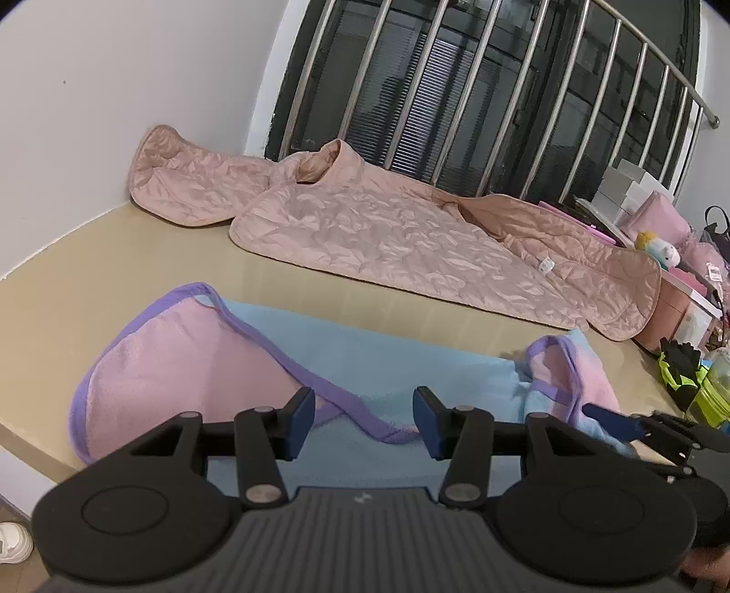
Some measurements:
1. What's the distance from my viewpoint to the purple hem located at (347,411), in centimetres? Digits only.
18.9
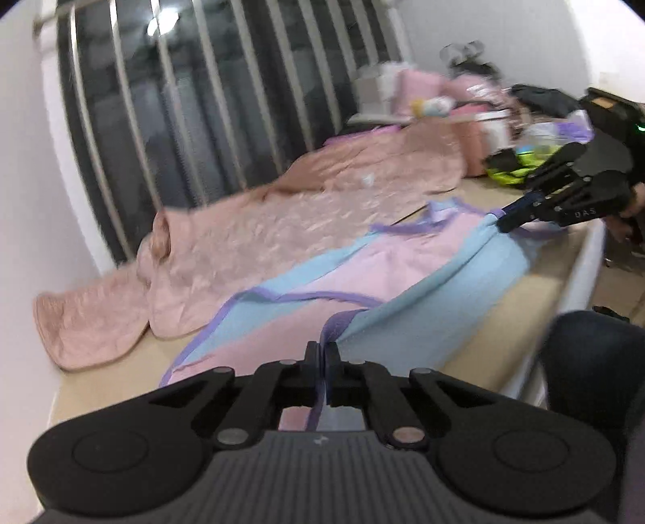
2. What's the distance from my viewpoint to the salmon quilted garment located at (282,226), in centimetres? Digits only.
58.1
